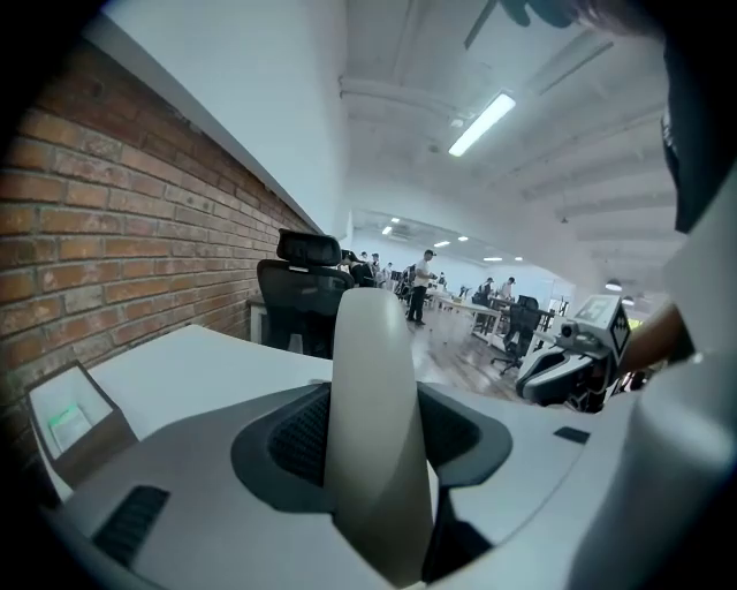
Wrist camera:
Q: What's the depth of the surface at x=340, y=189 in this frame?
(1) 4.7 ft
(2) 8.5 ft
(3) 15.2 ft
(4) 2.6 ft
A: 2
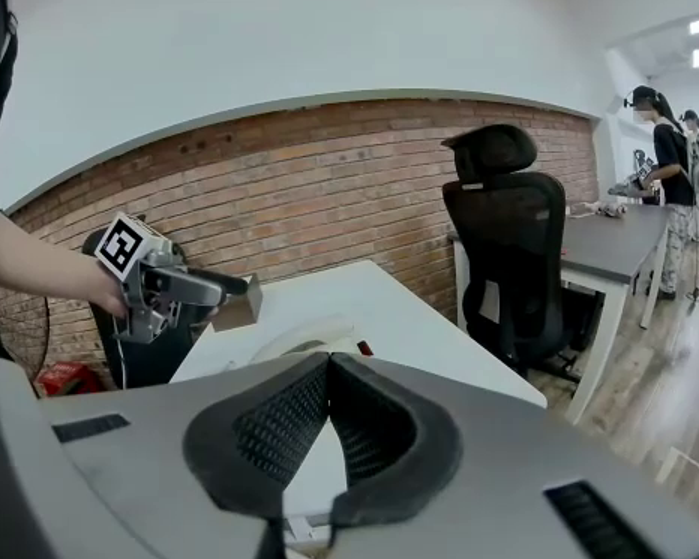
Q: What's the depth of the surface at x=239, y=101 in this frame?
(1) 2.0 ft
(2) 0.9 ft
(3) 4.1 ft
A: 1
